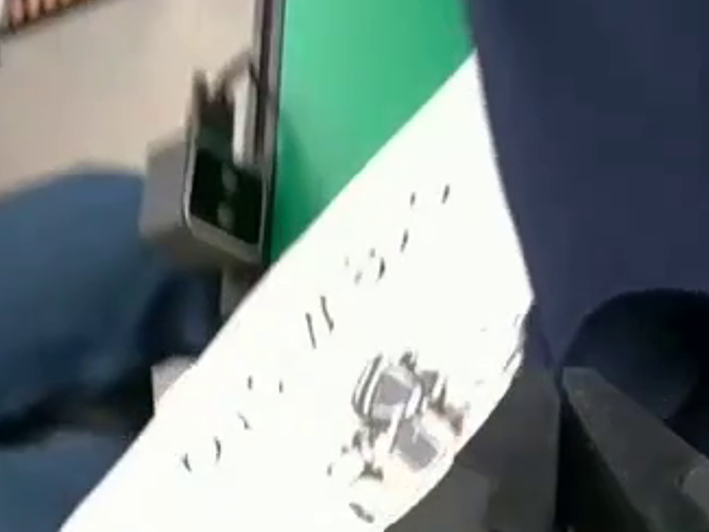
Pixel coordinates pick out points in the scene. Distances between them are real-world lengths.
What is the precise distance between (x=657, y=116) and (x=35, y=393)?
0.517 m

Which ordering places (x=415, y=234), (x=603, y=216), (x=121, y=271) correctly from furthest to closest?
(x=121, y=271) → (x=415, y=234) → (x=603, y=216)

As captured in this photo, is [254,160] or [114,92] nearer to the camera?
[254,160]

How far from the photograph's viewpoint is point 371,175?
0.314m

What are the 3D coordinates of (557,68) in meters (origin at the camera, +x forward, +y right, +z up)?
(0.202, 0.059, 0.058)

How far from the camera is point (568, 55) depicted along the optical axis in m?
0.202

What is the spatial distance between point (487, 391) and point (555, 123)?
0.104m

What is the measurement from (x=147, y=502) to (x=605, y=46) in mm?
255

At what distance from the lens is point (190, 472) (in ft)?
1.013

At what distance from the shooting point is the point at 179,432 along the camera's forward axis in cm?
31.8

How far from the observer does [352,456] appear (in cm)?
27.3

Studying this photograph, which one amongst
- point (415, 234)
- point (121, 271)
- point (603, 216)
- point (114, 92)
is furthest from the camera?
point (114, 92)

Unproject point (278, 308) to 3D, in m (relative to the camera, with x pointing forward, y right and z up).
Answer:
(0.314, -0.031, -0.018)

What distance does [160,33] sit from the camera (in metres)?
1.692

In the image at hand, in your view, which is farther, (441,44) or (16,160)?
(16,160)

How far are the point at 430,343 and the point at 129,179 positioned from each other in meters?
0.385

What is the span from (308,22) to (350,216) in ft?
0.417

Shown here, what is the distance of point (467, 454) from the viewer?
0.239 feet

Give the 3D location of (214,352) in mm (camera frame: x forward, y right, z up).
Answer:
(324, -59, -38)

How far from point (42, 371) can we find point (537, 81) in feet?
1.573

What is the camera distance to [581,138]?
19.3 cm

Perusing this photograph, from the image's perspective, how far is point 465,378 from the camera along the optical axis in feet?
0.853

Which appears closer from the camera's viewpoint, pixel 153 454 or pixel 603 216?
pixel 603 216
